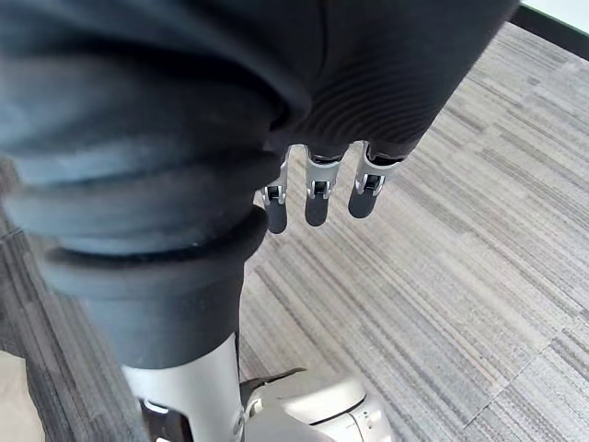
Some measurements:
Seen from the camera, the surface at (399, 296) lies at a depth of 0.50 meters.
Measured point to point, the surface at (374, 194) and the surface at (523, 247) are 0.52 meters apart.
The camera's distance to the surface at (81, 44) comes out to 0.03 meters.
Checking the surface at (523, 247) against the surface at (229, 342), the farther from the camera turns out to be the surface at (523, 247).
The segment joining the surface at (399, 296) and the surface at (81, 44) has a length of 0.54 meters.
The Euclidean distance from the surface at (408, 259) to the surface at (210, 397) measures 0.52 meters.
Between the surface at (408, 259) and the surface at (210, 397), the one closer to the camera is the surface at (210, 397).
